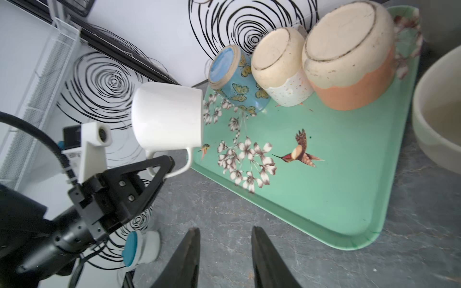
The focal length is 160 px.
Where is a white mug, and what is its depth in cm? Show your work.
Position in the image: (167, 106)
Edge pixels: (133, 130), (202, 129)
Apparent size = √((202 − 133)² + (130 − 129)²) = 69 px
Real size ≈ 7.9 cm
Distance = focal length × real size / apparent size = 160 × 7.9 / 69 = 18.3 cm
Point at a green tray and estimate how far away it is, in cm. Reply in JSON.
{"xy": [332, 198], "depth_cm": 21.9}
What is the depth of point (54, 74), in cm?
45.1
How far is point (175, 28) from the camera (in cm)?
46.4
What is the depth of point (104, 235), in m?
0.177
